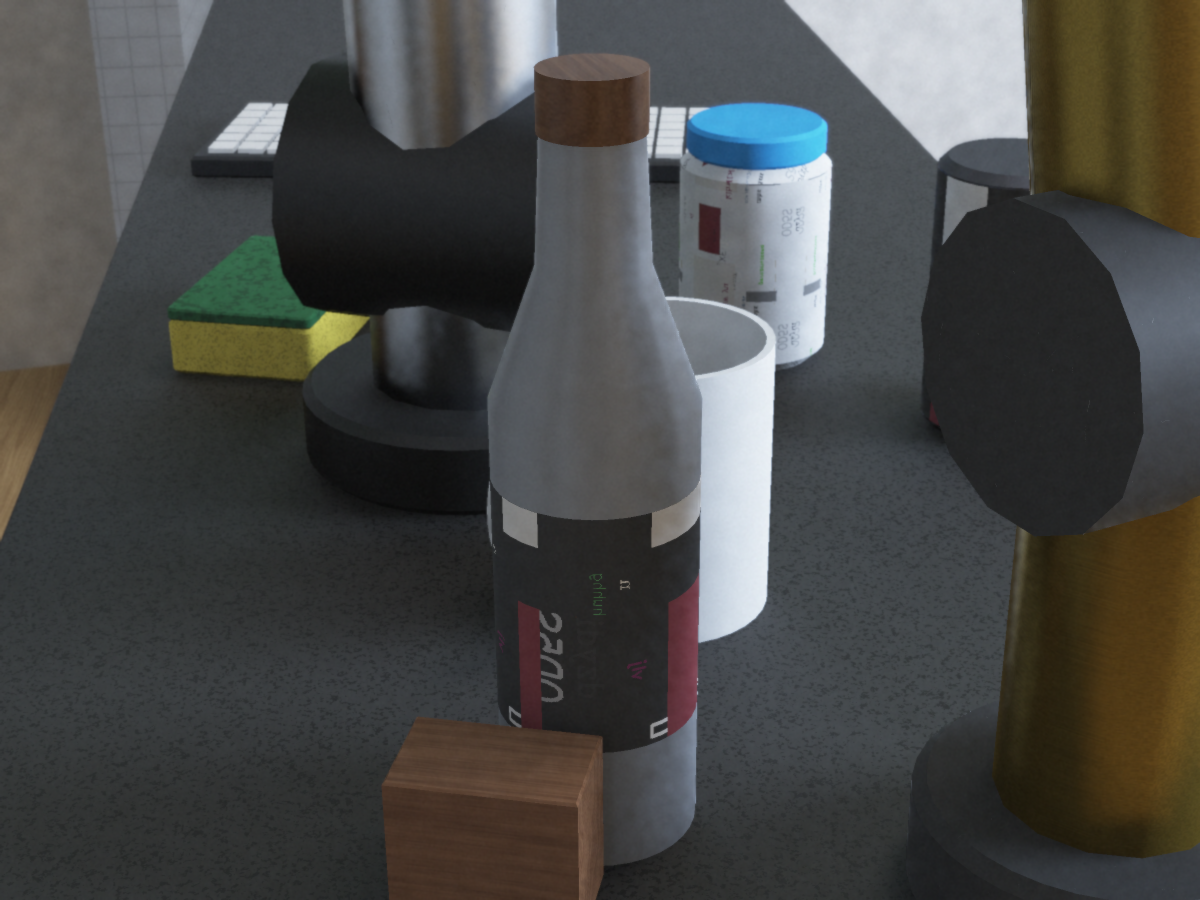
- What depth would a depth sensor at the camera report for the jar located at [758, 219], in meters?
- Seen from the camera, the jar located at [758, 219] lies at a depth of 0.855 metres.
- Range to the block located at [494, 813], in meters?
- From where the picture was taken, the block located at [494, 813] is about 0.504 metres away.
- Tell me the distance between the camera and the sponge located at [252, 321]. Measure in meters.
- Along the camera's viewing axis, the sponge located at [252, 321] is 0.876 metres out.
- Taking 1 metre as the threshold, is the bottle located at [599, 467] beyond it from the camera? Answer yes or no.
- No.
- How far away from the viewer does the surface at [469, 146] sit, in meters?
- The camera sees the surface at [469, 146] at a depth of 0.717 metres.
